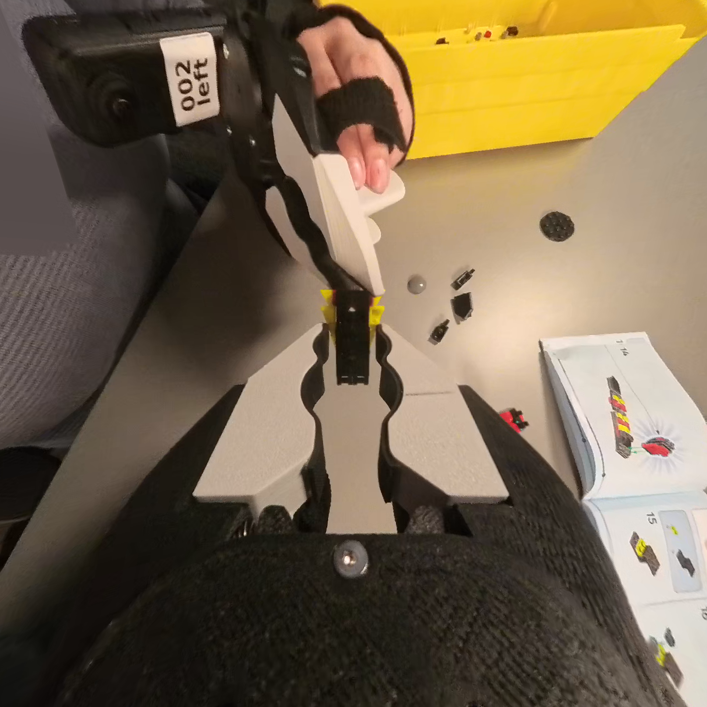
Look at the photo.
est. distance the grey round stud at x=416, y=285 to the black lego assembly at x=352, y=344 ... 15.4 cm
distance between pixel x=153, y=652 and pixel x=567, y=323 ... 32.9 cm
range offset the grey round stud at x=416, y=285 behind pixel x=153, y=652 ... 22.8 cm
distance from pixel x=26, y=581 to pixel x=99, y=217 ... 24.8 cm
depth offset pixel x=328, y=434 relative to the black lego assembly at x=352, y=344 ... 9.7 cm
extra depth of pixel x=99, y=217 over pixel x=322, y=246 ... 3.3 cm
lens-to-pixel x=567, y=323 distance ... 27.2 cm
